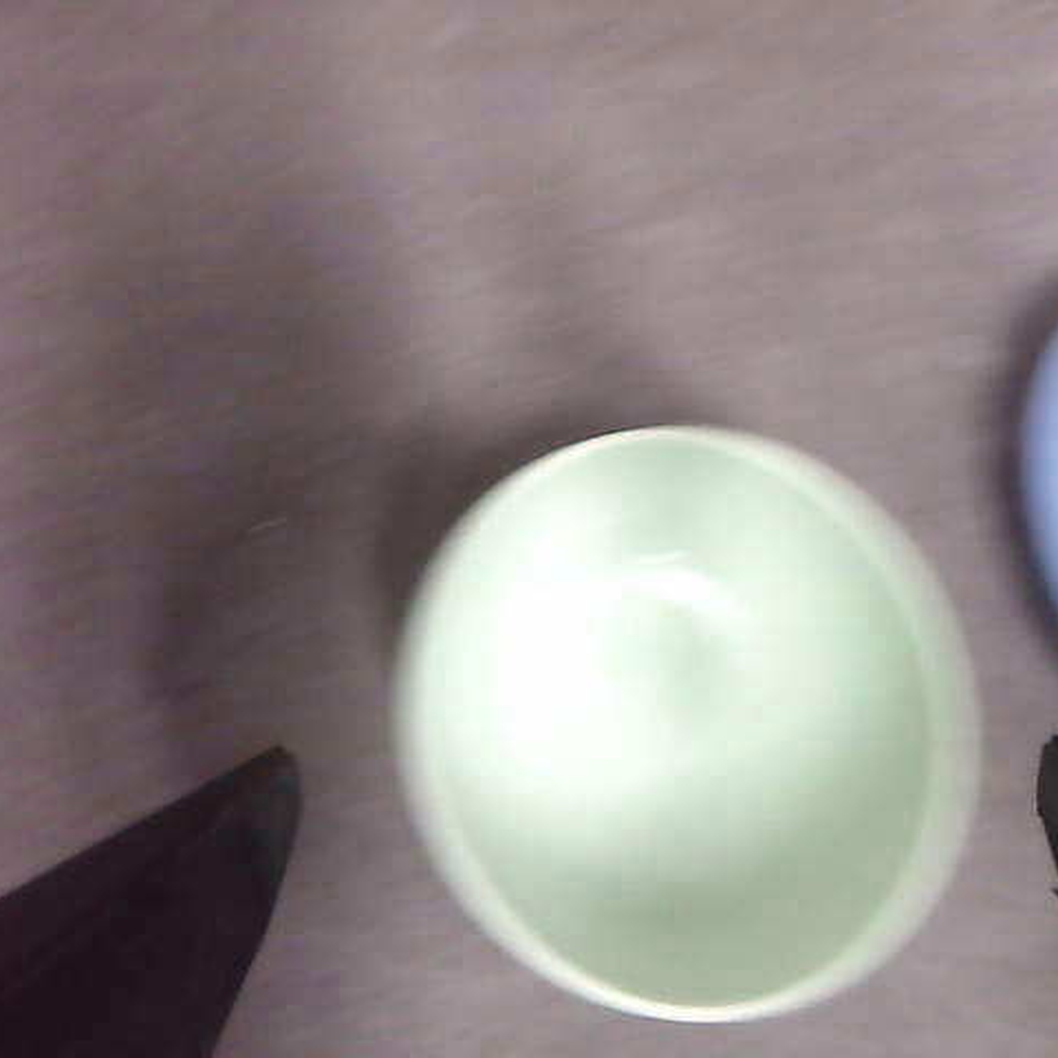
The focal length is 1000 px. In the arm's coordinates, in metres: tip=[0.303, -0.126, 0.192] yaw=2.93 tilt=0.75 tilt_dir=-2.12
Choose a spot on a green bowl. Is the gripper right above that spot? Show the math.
Green bowl: at (688, 743)
Where the gripper would land: (515, 831)
Error right in the picture ~ 0.050 m
Error up in the picture ~ 0.025 m
Picture right, in the arm's axes = (cos(yaw), sin(yaw)) = (cos(2.93), sin(2.93)) = (-0.978, 0.210)
Picture up, in the arm's axes = (-sin(yaw), cos(yaw)) = (-0.210, -0.978)
Move = error right * picture right + error up * picture up = 0.050 * (-0.978, 0.210) + 0.025 * (-0.210, -0.978) = (-0.054, -0.014) m
Goal = tip + move = (0.303, -0.126) + (-0.054, -0.014) = (0.249, -0.140) m
Distance to move = sqrt((-0.054)**2 + (-0.014)**2) = 0.056 m
Lined up (within 0.02 m)? 0.056 >= 0.02, so no
